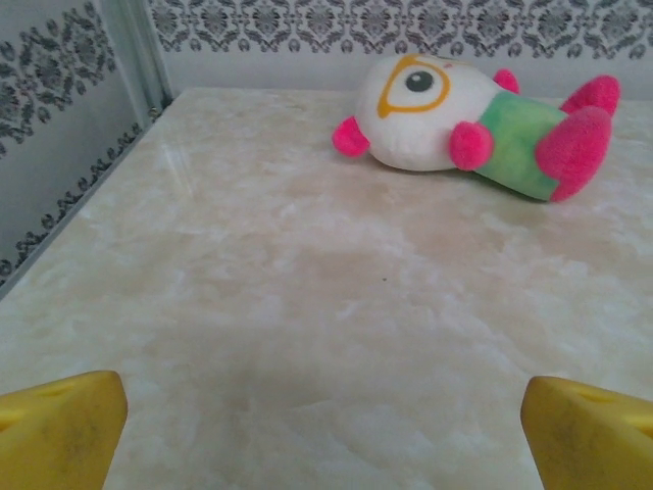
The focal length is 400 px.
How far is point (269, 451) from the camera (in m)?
0.19
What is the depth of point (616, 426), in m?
0.07
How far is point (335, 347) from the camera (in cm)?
23.0
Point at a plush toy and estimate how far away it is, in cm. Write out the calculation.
Pixel: (430, 114)
Edge pixels: (355, 113), (608, 141)
Span in pixels = √((608 − 355)² + (141 − 113)²) = 255 px
Physical span ≈ 17.3 cm
Depth = focal length × physical span / span in pixels = 400 × 17.3 / 255 = 27.1 cm
